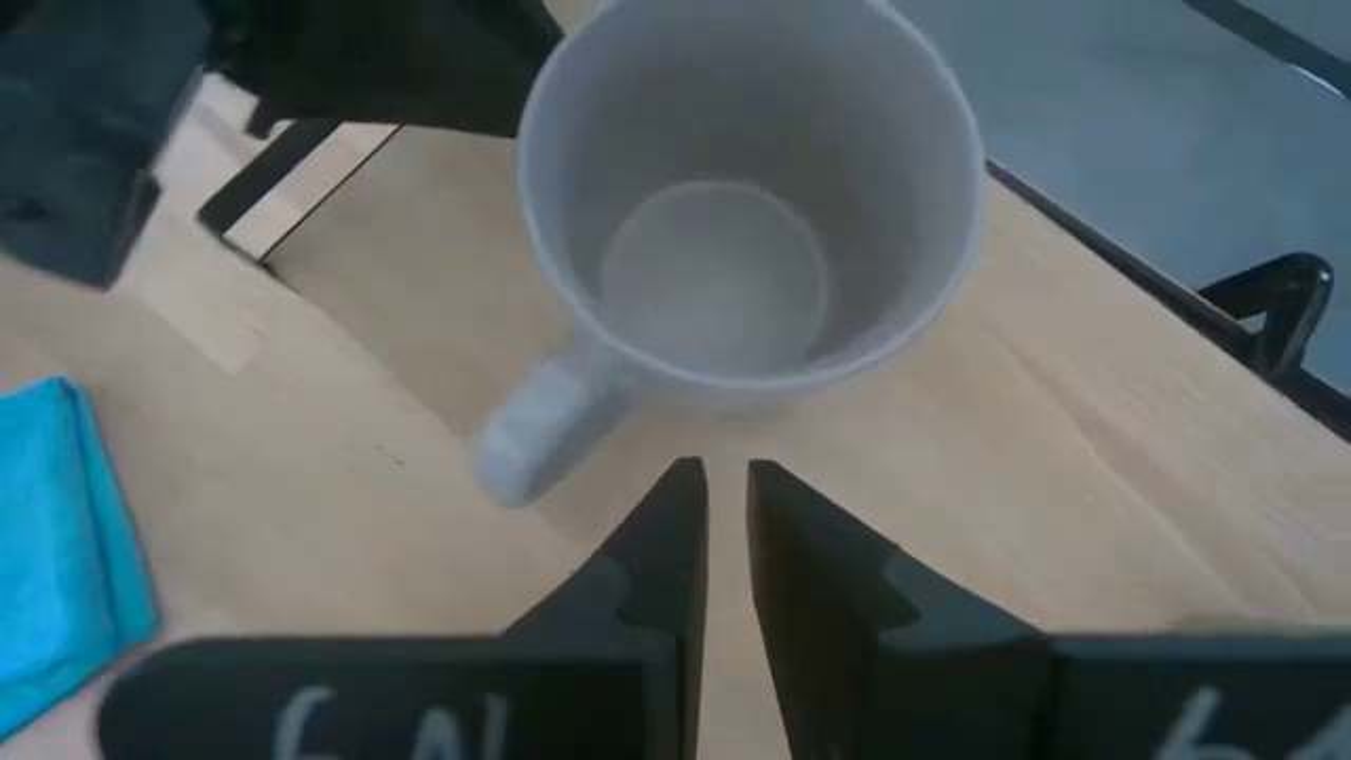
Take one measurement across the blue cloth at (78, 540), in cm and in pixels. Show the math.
Actual span ≈ 15.0 cm
Edges: (78, 391), (78, 687)
Apparent span = 687 - 391 = 296 px
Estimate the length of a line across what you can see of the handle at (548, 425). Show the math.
Actual span ≈ 2.3 cm
Edges: (513, 390), (582, 459)
Apparent span = √((582 - 513)² + (459 - 390)²) = 98 px
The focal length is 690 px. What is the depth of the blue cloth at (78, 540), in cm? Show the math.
Depth = focal length × actual span / apparent span = 690 × 15.0 / 296 = 35.0 cm
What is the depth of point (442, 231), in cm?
24.2
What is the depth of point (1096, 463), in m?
0.23
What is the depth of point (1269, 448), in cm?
23.1
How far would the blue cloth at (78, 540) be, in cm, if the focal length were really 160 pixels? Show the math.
Depth = focal length × actual span / apparent span = 160 × 15.0 / 296 = 8.1 cm
